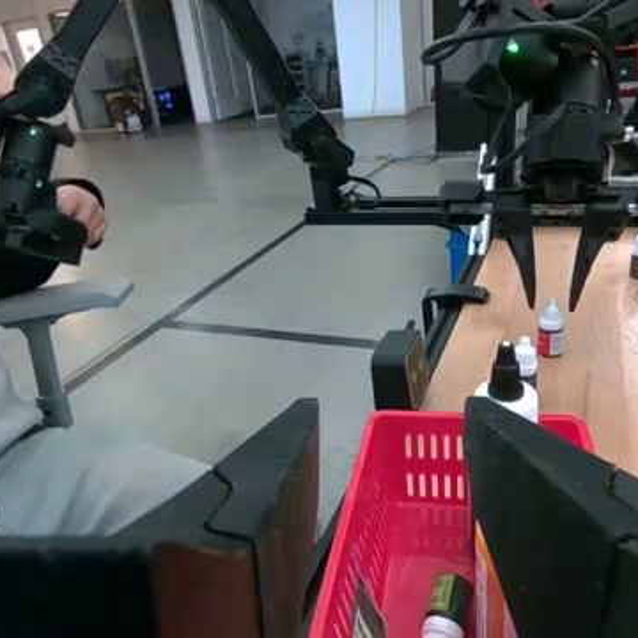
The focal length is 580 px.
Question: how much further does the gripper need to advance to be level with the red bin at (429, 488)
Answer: 17.6 centimetres.

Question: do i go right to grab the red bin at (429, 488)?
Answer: Yes.

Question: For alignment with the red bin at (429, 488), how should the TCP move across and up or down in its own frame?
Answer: 4.4 centimetres right and 14.7 centimetres down.

